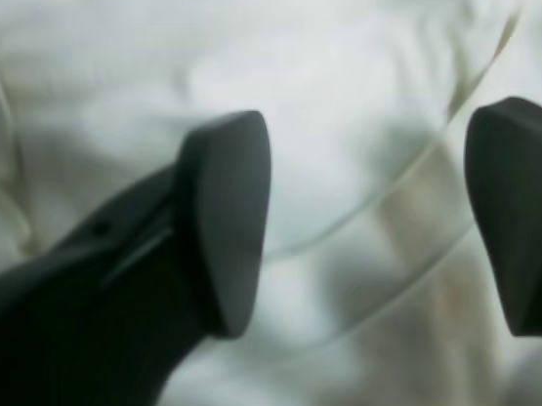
Q: Does the spot at (390, 34) fall at a range of less than 0.2 meters from the camera?
A: Yes.
Q: Which one's nearer, the spot at (216, 61) or the spot at (89, 292)?
A: spot at (89, 292)
Q: How far back from the lens is the spot at (127, 7)? Report lengths in m. Number only.
A: 0.195
Q: Estimate how far the spot at (216, 61) lies from the spot at (89, 292) in the physical scene. Report lengths in m. Number only.
A: 0.122
